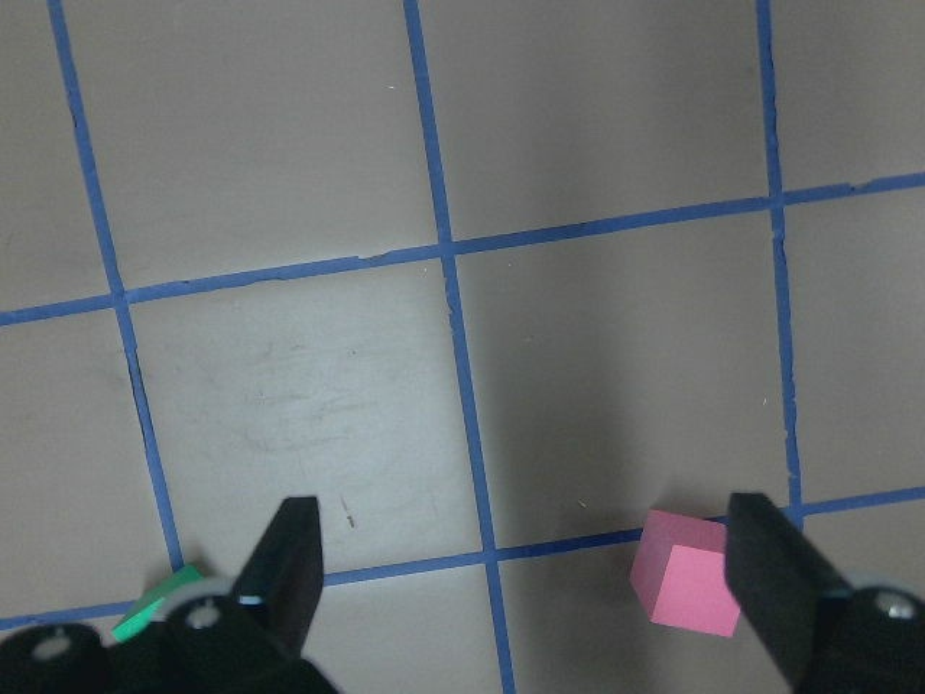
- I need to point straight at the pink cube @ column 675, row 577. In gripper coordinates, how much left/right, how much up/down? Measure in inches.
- 4.8 inches right, 7.2 inches down
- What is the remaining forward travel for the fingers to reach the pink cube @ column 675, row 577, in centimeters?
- 27.8 centimeters
